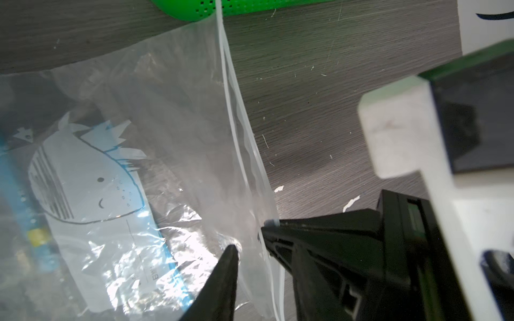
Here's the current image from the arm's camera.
**Q: lateral offset of the green basket at 188,10 from the end effector's fingertips. Answer in inches. Round it. Reply in plain English.**
Compared with the fingertips, the green basket at 188,10 sits off to the side by 3 inches to the left.

**Check the wrist cam and decide if the hand goes up or down to aim at the green basket at 188,10. Reply in plain English.**
To line up on the green basket at 188,10, the camera view shows the gripper should go up.

**The green basket at 188,10: still ahead of the fingertips after they advance 10 inches in the direction they face?**
no

